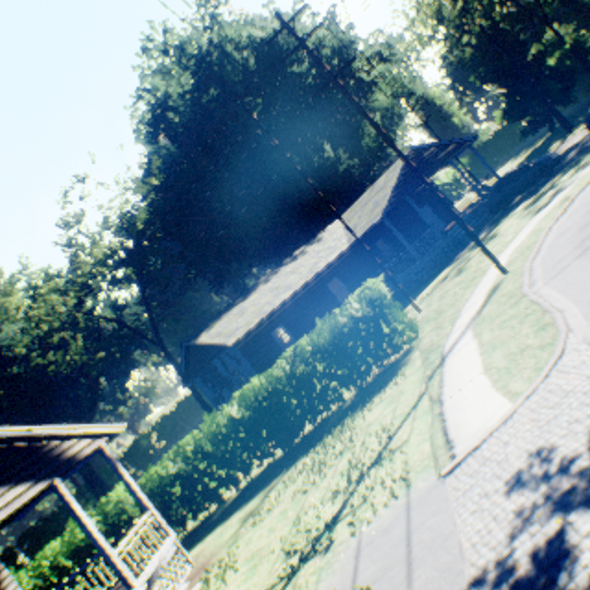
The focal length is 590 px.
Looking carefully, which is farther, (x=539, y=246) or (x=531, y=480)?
(x=539, y=246)

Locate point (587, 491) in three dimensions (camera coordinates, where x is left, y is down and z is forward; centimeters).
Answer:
(-338, 221, 705)

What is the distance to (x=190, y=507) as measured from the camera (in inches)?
910

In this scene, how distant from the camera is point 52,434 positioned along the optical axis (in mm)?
16645

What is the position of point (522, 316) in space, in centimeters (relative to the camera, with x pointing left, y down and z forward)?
(-552, 45, 1424)

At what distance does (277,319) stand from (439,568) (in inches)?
1072

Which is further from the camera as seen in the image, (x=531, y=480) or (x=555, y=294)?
(x=555, y=294)

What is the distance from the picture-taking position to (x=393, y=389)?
18291 mm

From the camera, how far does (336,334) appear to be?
21172 mm

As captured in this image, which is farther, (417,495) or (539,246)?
(539,246)

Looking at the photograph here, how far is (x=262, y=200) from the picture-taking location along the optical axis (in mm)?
50164

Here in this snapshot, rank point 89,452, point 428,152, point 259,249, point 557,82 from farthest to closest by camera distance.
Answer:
point 557,82 > point 259,249 > point 428,152 > point 89,452

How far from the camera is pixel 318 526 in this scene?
43.2 feet

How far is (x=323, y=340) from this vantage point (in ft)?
70.1

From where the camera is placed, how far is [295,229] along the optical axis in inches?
2139

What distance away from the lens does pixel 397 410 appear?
16158mm

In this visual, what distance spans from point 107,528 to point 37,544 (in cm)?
5296

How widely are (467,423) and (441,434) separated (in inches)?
28.1

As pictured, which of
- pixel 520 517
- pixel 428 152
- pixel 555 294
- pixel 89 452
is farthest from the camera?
pixel 428 152

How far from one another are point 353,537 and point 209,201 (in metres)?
44.4

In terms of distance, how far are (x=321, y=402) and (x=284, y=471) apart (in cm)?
260

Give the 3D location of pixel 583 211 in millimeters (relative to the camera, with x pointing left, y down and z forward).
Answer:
(-9626, -2837, 19042)

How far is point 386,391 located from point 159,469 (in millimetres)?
10052
